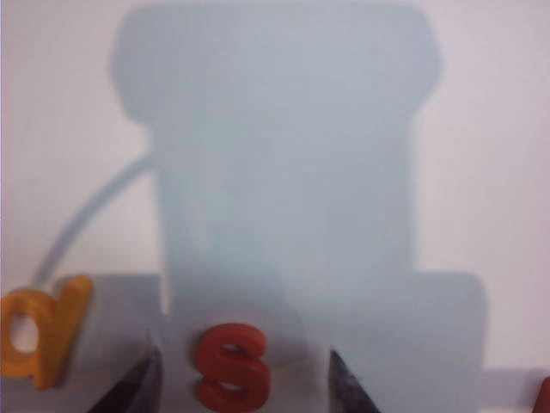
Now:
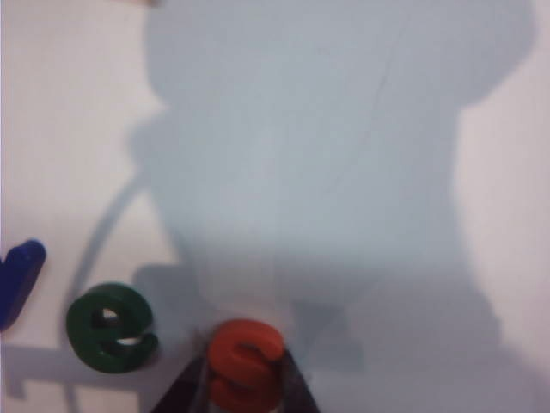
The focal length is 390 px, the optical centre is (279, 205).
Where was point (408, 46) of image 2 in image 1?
out of view
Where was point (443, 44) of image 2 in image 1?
out of view
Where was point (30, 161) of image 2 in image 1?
out of view
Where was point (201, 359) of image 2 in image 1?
on the gripper
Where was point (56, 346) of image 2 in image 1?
out of view
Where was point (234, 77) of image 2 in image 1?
out of view
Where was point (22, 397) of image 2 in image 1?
out of view
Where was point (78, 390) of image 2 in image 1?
out of view
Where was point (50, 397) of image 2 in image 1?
out of view
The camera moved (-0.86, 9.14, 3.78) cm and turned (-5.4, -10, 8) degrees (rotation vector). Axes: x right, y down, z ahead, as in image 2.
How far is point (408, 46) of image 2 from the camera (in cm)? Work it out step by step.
Match in image 1: out of view, so can't triangulate
Estimated depth ≈ 8.2 cm
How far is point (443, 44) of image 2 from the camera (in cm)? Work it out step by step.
Match in image 1: out of view, so can't triangulate
Estimated depth ≈ 8.1 cm
